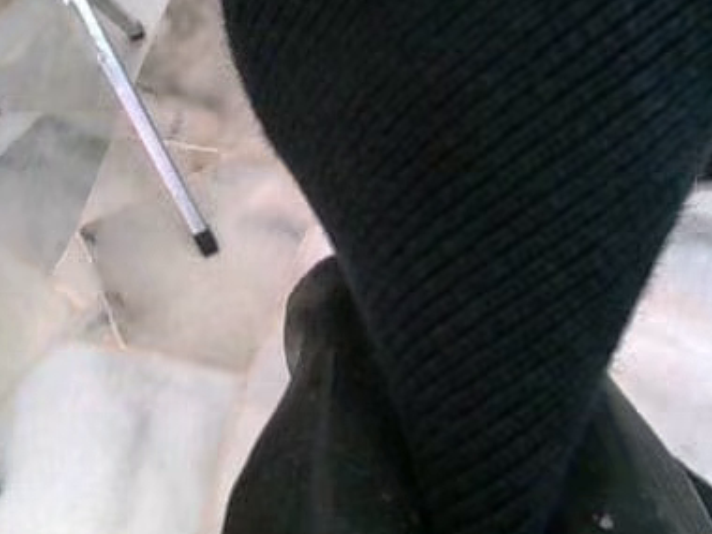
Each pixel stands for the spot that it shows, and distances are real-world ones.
Question: Report the point-to-point distance between the point at (510, 426) and the point at (188, 220). Reply in plain English.
Answer: Around 91.2 cm.

Question: Is the point at (396, 394) less than 4 cm out from the lens?
Answer: nope

Question: Which is farther out, the point at (188, 220) or the point at (510, 426)? Reply in plain English.
Answer: The point at (188, 220), by depth.

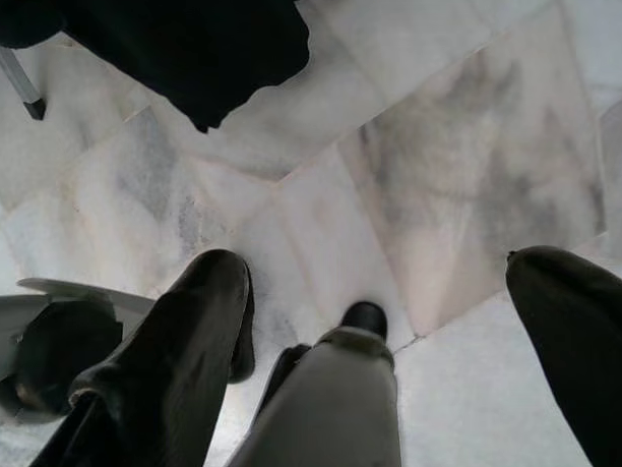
Question: Report the point-to-point distance between the point at (508, 191) and the point at (18, 233). Reply in plain English.
Answer: Around 81.6 cm.

Question: Is the point at (18, 233) less than 110 cm out from the lens?
Answer: yep

